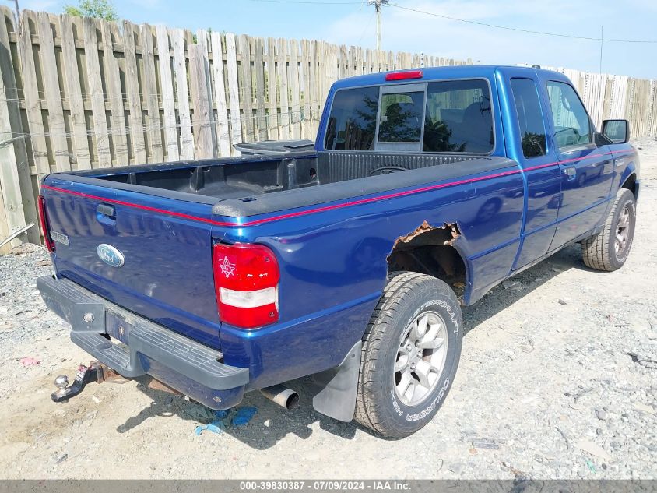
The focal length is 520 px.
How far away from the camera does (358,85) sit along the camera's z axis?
4.39 m

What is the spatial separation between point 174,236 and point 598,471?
94.5 inches

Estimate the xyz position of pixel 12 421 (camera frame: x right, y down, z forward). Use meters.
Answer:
(-1.92, 1.07, 3.15)

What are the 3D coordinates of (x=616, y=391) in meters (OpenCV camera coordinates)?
(1.86, 0.93, 3.33)

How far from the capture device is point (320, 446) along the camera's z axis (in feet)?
9.61

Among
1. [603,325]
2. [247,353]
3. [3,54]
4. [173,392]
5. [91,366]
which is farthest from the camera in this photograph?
[3,54]

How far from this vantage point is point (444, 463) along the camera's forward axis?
275cm

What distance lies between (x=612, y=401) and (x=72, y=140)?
19.5 ft

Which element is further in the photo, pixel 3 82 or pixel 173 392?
pixel 3 82

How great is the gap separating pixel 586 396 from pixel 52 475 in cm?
315

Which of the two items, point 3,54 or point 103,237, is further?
point 3,54

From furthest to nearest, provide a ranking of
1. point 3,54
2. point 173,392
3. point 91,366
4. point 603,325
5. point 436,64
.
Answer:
point 436,64, point 3,54, point 603,325, point 91,366, point 173,392

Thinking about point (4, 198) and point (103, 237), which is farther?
point (4, 198)

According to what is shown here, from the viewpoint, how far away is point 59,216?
119 inches

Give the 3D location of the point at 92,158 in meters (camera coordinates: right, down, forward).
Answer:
(-2.86, -1.06, 6.25)

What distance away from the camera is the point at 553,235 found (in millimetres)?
4104

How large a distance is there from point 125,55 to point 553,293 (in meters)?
5.53

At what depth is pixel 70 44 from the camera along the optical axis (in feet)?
19.1

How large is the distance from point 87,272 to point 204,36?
488 cm

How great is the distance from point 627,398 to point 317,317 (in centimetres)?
225

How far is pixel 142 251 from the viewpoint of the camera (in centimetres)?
245

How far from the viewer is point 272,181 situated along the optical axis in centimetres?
450

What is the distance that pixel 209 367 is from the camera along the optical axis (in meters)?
2.14
